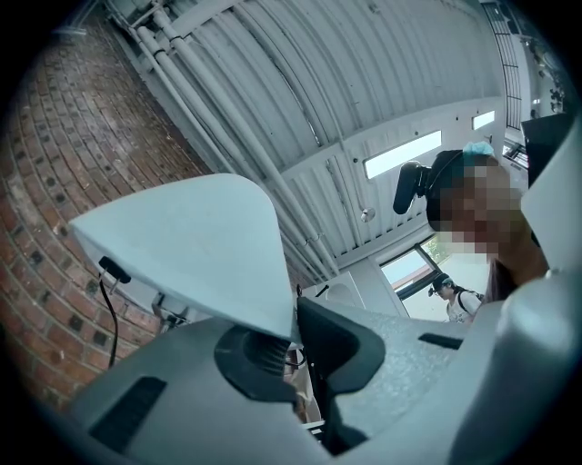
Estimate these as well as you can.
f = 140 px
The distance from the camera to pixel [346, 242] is 229.6 centimeters.
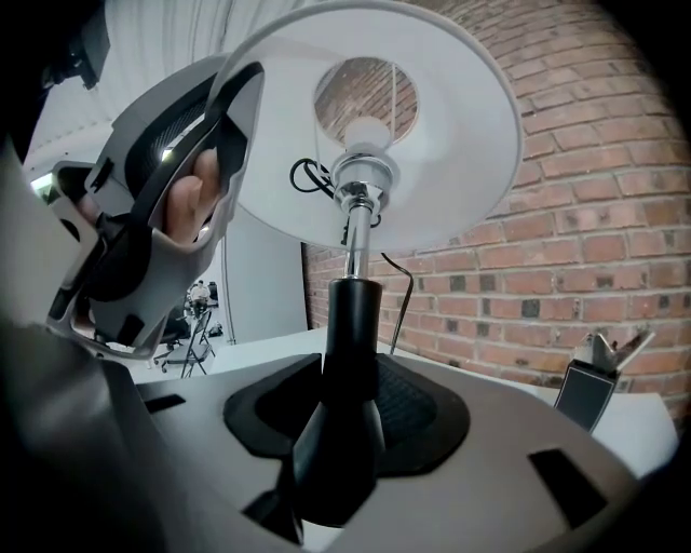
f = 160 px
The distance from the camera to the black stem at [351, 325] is 9.6 centimeters.
